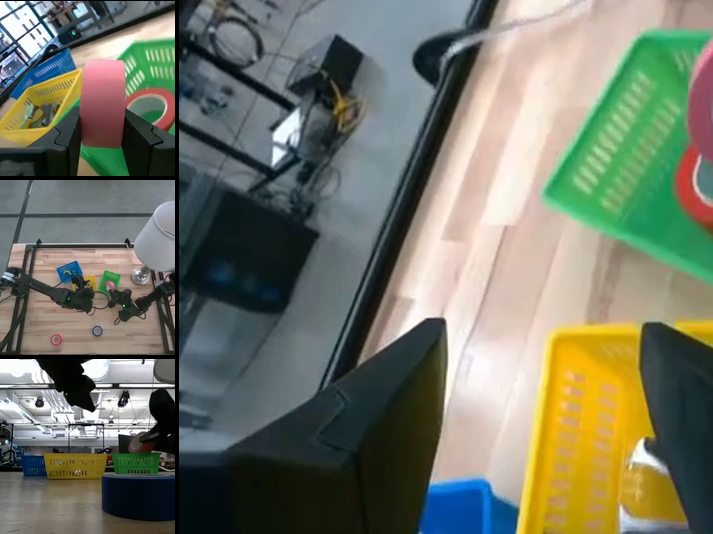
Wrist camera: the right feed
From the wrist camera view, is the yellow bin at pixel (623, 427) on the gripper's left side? no
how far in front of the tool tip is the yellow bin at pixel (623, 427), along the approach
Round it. about 5 in
